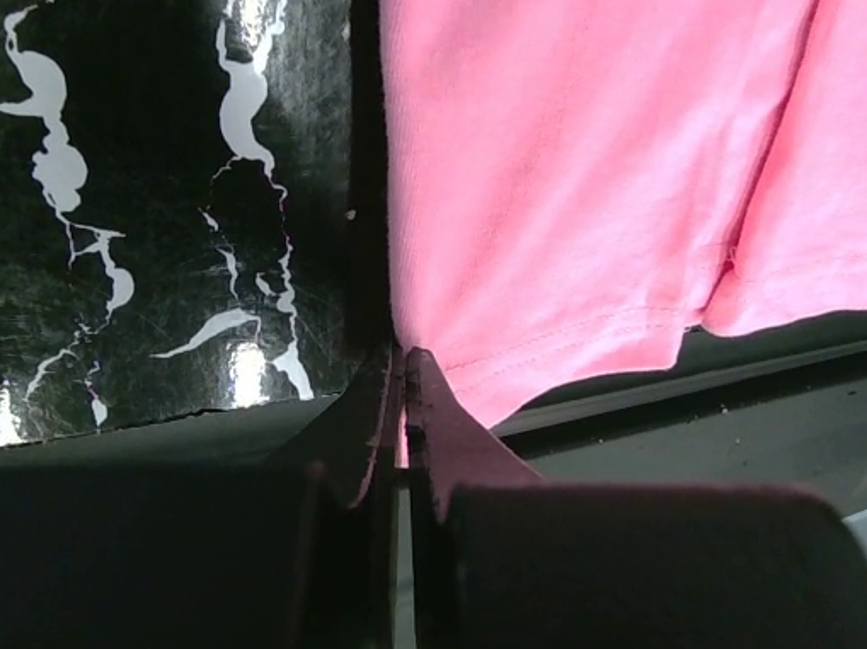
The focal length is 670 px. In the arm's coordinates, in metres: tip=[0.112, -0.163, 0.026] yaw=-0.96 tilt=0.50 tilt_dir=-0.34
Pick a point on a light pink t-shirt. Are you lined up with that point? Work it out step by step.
Light pink t-shirt: at (603, 29)
Where the gripper would land: (375, 317)
Gap right in the picture ≈ 0.052 m
Gap up in the picture ≈ 0.066 m
Picture right, in the arm's axes = (cos(yaw), sin(yaw)) = (cos(-0.96), sin(-0.96)) = (0.574, -0.819)
Picture up, in the arm's axes = (-sin(yaw), cos(yaw)) = (0.819, 0.574)
Move = gap right · picture right + gap up · picture up = 0.052 · (0.574, -0.819) + 0.066 · (0.819, 0.574) = (0.084, -0.005) m
Target = tip + move = (0.112, -0.163) + (0.084, -0.005) = (0.196, -0.168) m
Length of the move = √(0.084² + (-0.005)²) = 0.084 m
Lined up (within 0.02 m)? 0.084 ≥ 0.02, so no
